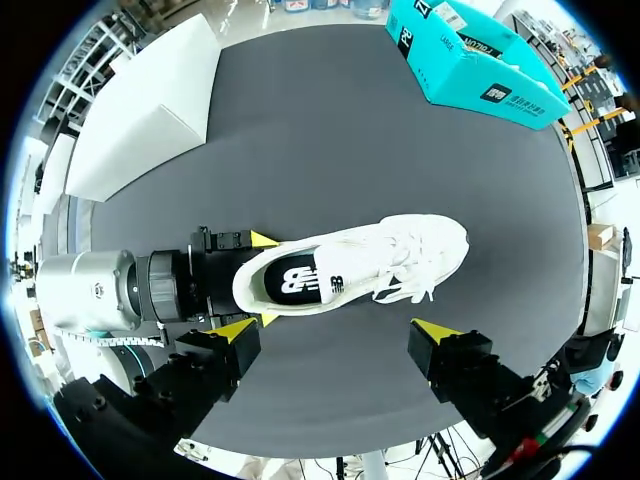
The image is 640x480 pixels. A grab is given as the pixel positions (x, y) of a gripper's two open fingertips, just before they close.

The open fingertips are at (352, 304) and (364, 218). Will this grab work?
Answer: Yes

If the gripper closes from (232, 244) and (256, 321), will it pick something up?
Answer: No

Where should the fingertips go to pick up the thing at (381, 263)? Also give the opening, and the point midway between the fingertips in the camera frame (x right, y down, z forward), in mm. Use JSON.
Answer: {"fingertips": [[352, 305], [362, 220]], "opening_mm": 90, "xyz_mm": [23, 18, 215]}

